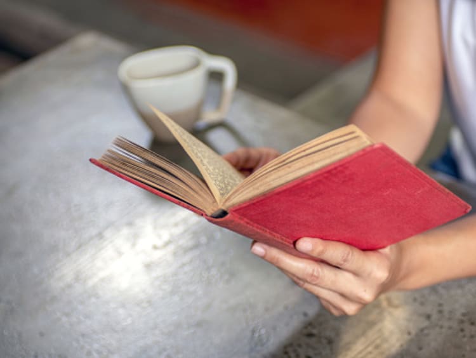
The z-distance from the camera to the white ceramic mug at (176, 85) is 81 centimetres.
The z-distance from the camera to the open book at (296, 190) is 51 centimetres.
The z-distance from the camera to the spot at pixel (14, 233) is 76 centimetres.
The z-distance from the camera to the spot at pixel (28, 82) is 103 centimetres.
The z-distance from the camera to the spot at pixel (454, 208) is 55 centimetres.
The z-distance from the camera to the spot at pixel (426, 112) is 84 centimetres.
